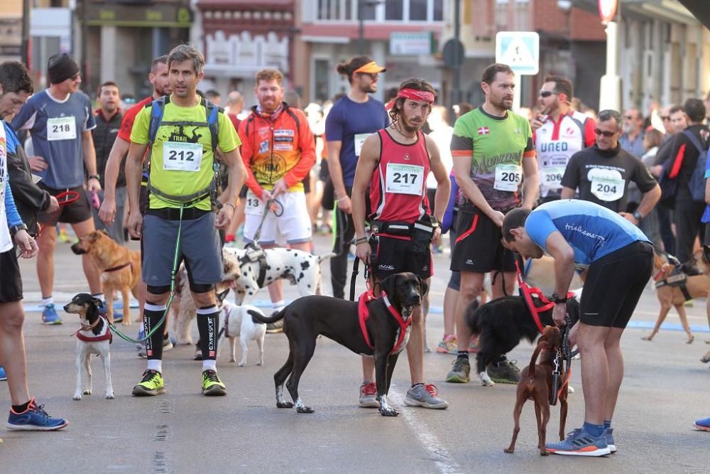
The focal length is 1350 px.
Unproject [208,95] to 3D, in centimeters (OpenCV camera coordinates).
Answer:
(-246, -237, 2275)

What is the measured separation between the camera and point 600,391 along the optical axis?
728cm

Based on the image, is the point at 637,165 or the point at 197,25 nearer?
the point at 637,165

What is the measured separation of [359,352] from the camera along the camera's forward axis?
27.1 feet

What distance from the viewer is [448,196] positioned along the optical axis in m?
9.01

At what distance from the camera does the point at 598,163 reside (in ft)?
35.1

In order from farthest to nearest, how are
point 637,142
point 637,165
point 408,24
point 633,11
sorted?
point 408,24
point 633,11
point 637,142
point 637,165

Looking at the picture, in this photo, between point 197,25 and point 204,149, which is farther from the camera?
point 197,25

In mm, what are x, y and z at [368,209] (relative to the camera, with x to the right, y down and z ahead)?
(85, -179, 8727)

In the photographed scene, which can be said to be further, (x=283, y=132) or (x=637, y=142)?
(x=637, y=142)

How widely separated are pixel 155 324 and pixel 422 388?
5.89 feet

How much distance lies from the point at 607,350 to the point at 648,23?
37.2 m

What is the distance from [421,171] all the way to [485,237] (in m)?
1.28

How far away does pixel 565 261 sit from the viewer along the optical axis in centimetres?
704

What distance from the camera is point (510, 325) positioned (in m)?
9.28

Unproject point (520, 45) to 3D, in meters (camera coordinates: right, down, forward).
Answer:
(2.02, -2.35, 16.58)

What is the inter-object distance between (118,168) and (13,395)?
2392mm

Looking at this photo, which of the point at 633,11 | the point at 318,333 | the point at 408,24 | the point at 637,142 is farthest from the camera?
the point at 408,24

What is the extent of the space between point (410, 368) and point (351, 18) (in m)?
50.7

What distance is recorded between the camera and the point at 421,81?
8539mm

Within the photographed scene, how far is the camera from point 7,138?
811 centimetres

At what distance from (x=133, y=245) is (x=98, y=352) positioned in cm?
1095

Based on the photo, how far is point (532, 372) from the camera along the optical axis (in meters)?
7.16
